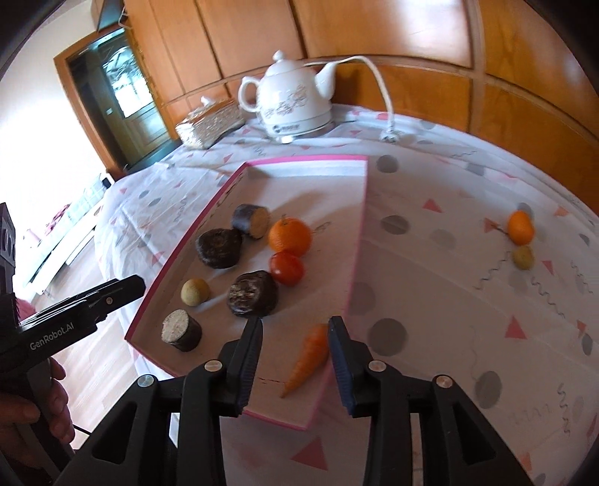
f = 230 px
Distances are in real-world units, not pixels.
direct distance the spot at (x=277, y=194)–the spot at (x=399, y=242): 167 mm.
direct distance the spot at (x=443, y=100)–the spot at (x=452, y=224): 276 mm.
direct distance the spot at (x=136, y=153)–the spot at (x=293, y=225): 4163 mm.
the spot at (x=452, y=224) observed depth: 208 mm.
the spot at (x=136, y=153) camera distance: 2881 mm.
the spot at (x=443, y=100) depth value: 273 mm.
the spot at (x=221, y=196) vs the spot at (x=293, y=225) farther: The spot at (x=221, y=196).
